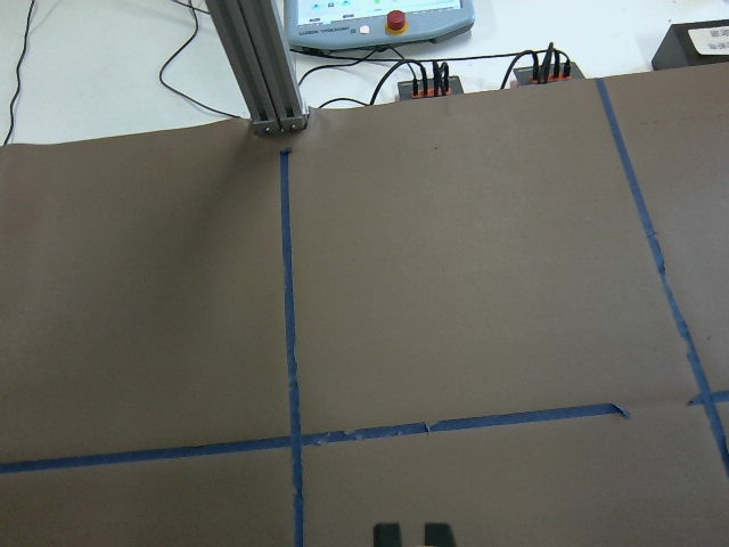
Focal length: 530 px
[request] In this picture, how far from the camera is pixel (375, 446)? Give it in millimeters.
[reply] around 503mm
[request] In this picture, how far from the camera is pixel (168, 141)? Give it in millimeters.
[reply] around 670mm
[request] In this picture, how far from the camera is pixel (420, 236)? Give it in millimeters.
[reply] around 590mm
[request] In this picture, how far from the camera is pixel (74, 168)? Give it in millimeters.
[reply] around 664mm
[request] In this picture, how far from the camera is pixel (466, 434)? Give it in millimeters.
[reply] around 501mm
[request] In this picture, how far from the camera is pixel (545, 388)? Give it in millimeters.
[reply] around 513mm
